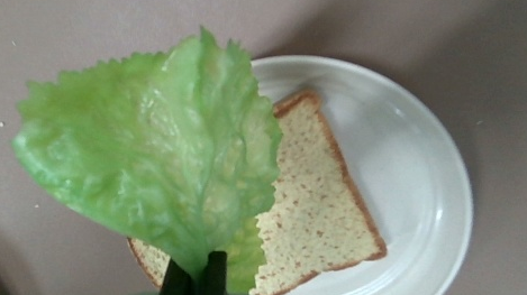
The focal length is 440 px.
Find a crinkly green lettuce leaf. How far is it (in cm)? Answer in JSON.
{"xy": [157, 143], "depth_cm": 14.4}
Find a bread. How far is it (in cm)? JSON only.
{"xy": [318, 229], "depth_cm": 26.3}
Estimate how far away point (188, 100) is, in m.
0.15
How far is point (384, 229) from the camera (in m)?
0.28
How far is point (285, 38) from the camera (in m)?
0.26
